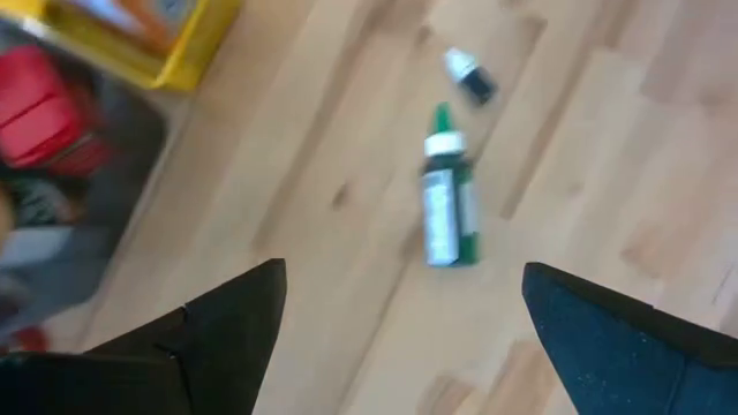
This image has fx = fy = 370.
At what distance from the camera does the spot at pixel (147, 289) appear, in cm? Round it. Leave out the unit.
30
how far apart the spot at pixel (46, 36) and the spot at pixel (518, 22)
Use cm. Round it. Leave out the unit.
33
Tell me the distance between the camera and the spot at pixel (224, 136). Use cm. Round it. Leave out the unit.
30
